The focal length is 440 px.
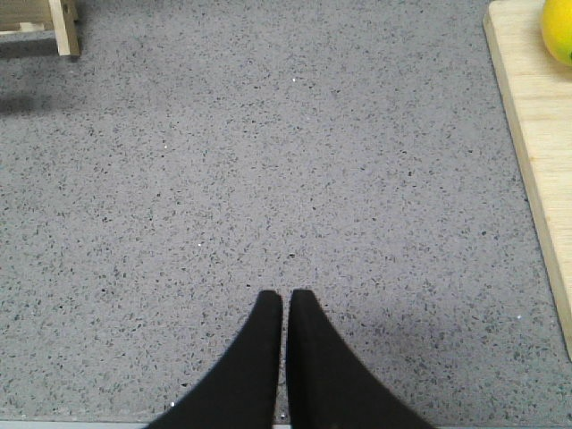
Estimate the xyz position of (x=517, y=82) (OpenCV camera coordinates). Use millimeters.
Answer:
(165, -81, 318)

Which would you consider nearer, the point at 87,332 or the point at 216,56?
the point at 87,332

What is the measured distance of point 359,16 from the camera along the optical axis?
1.266 feet

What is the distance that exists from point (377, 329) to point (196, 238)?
0.440 ft

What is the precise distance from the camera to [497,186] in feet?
1.00

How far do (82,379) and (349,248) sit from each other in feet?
0.60

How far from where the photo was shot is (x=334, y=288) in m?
0.28

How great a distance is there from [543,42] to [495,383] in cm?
24.6

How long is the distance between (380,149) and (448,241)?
82mm

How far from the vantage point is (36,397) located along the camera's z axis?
0.27 meters

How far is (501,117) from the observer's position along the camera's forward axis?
328 mm

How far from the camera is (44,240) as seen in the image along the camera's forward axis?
0.31 m

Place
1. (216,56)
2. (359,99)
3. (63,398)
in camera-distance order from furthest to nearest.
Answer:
(216,56) > (359,99) > (63,398)

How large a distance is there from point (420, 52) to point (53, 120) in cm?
30.5

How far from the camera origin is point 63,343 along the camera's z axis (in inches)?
11.06

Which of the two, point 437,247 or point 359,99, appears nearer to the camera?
point 437,247

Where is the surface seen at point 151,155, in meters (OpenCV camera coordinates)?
(-0.104, -0.032, 0.339)

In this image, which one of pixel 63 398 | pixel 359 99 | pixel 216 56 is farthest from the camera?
pixel 216 56

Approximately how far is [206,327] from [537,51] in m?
0.31

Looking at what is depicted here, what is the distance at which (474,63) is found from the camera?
1.156 ft

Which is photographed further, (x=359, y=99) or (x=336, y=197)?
(x=359, y=99)

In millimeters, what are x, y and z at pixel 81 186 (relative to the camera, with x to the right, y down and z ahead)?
(-153, -8, 332)

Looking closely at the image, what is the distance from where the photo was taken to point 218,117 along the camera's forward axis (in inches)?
13.78
